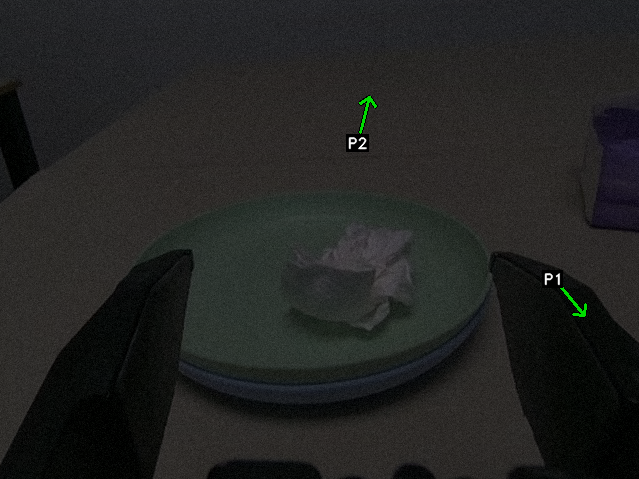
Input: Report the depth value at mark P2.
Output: 70.4 centimeters
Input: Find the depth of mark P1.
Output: 8.9 centimeters
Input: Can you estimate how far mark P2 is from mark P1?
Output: 64.8 centimeters
